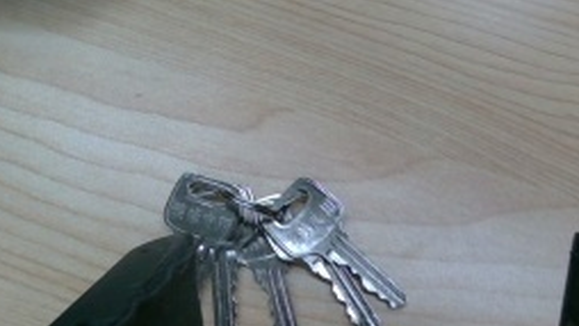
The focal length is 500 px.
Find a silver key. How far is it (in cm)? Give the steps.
Location: (306, 233)
Edge pixels: (277, 199), (405, 301)
Size in pixels = sqrt((405 - 277)^2 + (301 - 199)^2) = 164 px
Actual size ≈ 5.2 cm
Distance = focal length * actual size / size in pixels = 500 * 5.2 / 164 = 15.9 cm
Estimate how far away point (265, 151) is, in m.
0.166
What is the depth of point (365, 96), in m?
0.172
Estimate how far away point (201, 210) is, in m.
0.155
